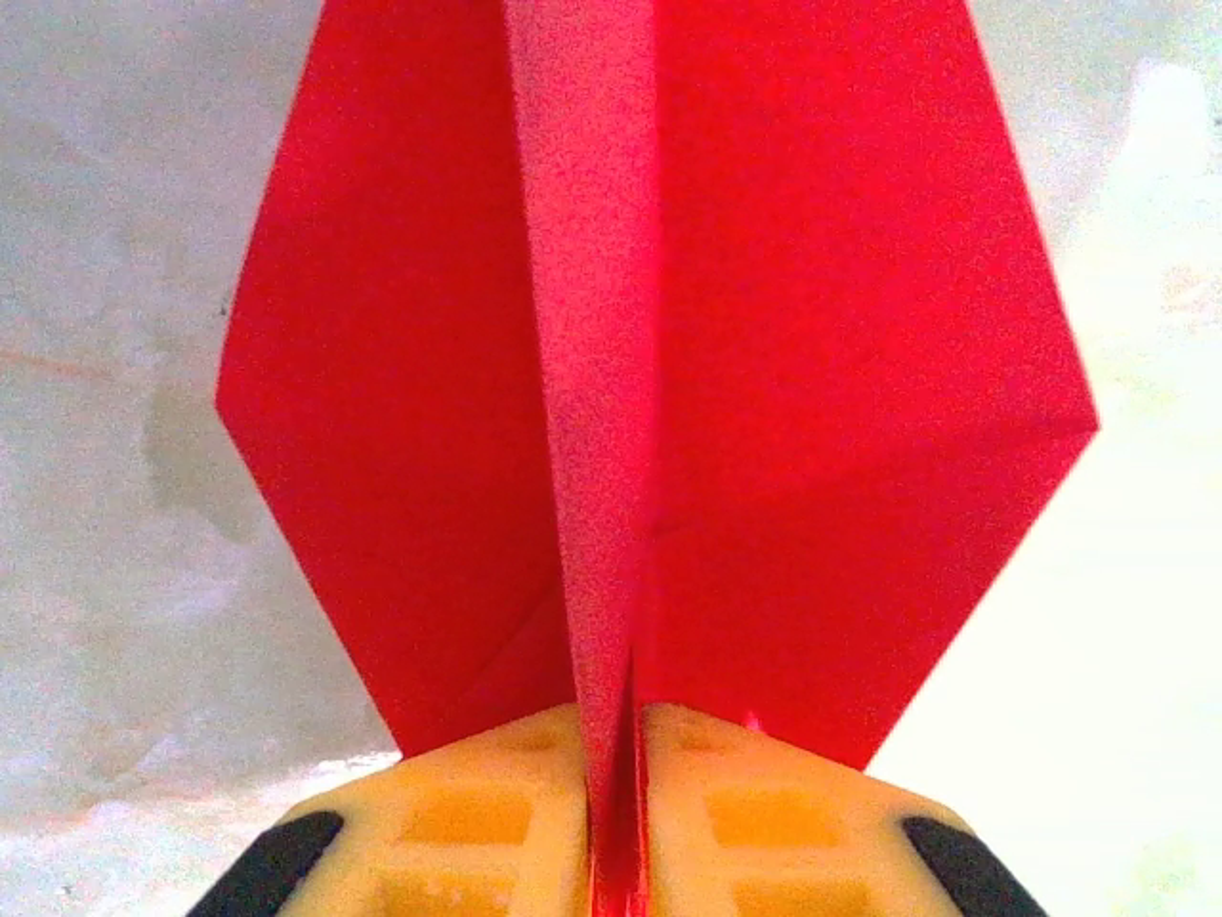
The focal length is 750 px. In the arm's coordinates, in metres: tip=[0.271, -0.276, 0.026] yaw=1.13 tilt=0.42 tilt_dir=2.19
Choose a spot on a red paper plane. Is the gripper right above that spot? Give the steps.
Red paper plane: at (821, 383)
Spot straight below the gripper: (619, 692)
Gap right in the picture ≈ 0.025 m
Gap up in the picture ≈ 0.039 m
Picture right, in the arm's axes = (cos(yaw), sin(yaw)) = (cos(1.13), sin(1.13)) = (0.427, 0.904)
Picture up, in the arm's axes = (-sin(yaw), cos(yaw)) = (-0.904, 0.427)
Move = gap right * picture right + gap up * picture up = 0.025 * (0.427, 0.904) + 0.039 * (-0.904, 0.427) = (-0.025, 0.039) m
New position = tip + move = (0.271, -0.276) + (-0.025, 0.039) = (0.246, -0.237) m
Distance to move = sqrt((-0.025)^2 + 0.039^2) = 0.046 m
Lined up (within 0.02 m)? 0.046 >= 0.02, so no
